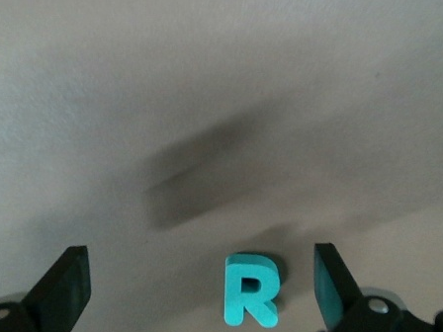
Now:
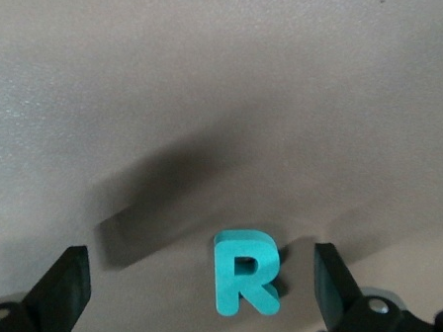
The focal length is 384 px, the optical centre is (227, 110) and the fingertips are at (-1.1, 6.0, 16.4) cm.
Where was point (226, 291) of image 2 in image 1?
[233, 305]
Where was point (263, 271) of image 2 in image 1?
[265, 290]
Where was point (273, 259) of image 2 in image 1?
[274, 281]
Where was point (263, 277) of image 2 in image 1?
[265, 295]
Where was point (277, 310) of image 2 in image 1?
[275, 324]
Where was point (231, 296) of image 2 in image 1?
[237, 310]
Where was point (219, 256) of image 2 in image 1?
[228, 275]
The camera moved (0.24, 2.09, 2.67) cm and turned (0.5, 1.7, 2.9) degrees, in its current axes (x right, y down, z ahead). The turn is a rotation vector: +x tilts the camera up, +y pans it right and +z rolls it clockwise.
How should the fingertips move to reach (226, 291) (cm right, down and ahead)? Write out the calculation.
Match in image 1: (233, 305)
Lens distortion: small
With the camera's turn undone = (233, 305) rotated by (-0.5, -1.7, -2.9) degrees = (232, 309)
Shift in y = 309 - 291 = 18 px
Pixels from centre = 309 - 110 = 199 px
Depth = (focal length · move down - pixels from centre · move ahead) / shift = (384 · 2.09 - 199 · 2.67) / 18 = (802.56 - 531.33) / 18 = 271.23 / 18 = 15.1 cm
Right of the camera = (x - centre x) · depth / focal length = (226 - 227) · 15.1 / 384 = 0.0 cm
Down from the camera = (y - centre y) · depth / focal length = (291 - 110) · 15.1 / 384 = 7.1 cm
Offset = (right, down, depth) - fingertips = (0.0, 7.1, 15.1) - (-1.1, 6.0, 16.4) = (1.1, 1.1, -1.3) cm
Between the fingers? maybe
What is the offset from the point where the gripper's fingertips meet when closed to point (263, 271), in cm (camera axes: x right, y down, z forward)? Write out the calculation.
Match in image 1: (265, 290)
Lens distortion: small
With the camera's turn undone = (265, 290) rotated by (-0.5, -1.7, -2.9) degrees = (263, 292)
Shift in y = 292 - 271 = 21 px
Pixels from centre = 292 - 110 = 182 px
Depth = (focal length · move down - pixels from centre · move ahead) / shift = (384 · 2.09 - 182 · 2.67) / 21 = (802.56 - 485.94) / 21 = 316.62 / 21 = 15.1 cm
Right of the camera = (x - centre x) · depth / focal length = (263 - 227) · 15.1 / 384 = 1.4 cm
Down from the camera = (y - centre y) · depth / focal length = (271 - 110) · 15.1 / 384 = 6.3 cm
Offset = (right, down, depth) - fingertips = (1.4, 6.3, 15.1) - (-1.1, 6.0, 16.4) = (2.5, 0.3, -1.3) cm
Between the fingers? maybe
